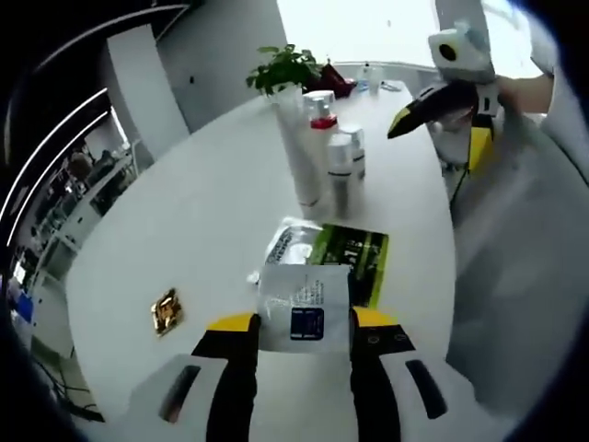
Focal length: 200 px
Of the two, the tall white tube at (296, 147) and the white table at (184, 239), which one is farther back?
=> the white table
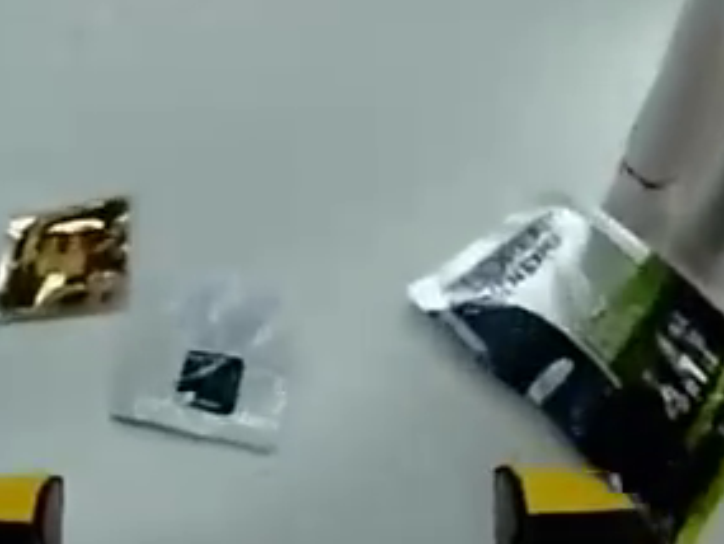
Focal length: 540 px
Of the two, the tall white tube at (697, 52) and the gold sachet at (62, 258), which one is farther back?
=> the gold sachet
